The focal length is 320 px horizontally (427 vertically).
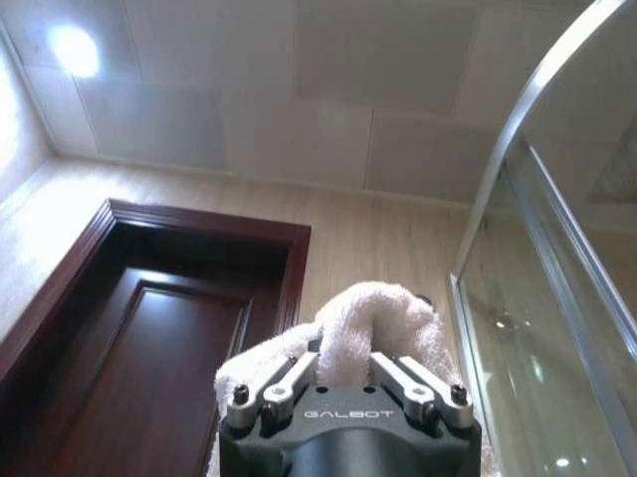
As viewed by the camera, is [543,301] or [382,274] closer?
[543,301]

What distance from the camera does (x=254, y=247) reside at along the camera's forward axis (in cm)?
114.0

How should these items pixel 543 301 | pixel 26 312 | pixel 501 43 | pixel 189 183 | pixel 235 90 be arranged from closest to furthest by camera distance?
pixel 543 301
pixel 26 312
pixel 501 43
pixel 235 90
pixel 189 183

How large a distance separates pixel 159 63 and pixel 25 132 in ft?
1.97

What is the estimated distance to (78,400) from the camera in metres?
0.90

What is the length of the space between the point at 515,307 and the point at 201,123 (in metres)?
1.16

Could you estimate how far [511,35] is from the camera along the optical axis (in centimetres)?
101.6

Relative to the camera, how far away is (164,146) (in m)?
1.34

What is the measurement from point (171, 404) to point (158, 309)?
0.28m

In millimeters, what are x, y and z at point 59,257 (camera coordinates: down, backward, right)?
(30, -1072, -882)

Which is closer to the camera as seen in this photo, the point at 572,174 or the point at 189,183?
the point at 572,174

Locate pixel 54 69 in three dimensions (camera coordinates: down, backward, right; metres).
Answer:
(-0.498, -1.213, -1.017)

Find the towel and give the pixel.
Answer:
(376, 316)

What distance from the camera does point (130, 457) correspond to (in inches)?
32.60

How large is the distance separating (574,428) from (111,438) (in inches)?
40.89

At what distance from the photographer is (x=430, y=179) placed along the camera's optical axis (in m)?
1.29

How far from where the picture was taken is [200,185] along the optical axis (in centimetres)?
134.7

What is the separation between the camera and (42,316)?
0.91 m
